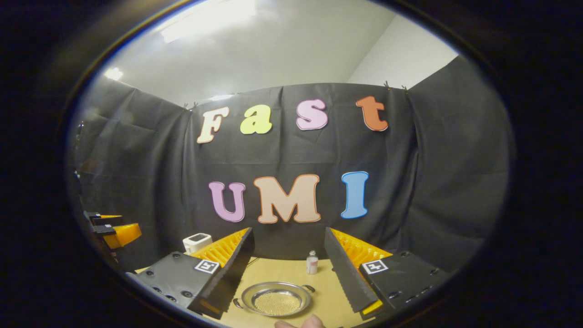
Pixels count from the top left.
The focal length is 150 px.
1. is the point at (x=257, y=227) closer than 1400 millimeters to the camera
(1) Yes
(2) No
1
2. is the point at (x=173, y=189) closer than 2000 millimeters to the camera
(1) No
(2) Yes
2
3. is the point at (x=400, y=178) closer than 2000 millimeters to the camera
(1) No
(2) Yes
2
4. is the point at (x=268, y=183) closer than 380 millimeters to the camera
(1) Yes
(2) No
2
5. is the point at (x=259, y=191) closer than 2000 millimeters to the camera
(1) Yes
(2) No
1
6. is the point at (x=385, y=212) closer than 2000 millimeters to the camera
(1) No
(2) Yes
2
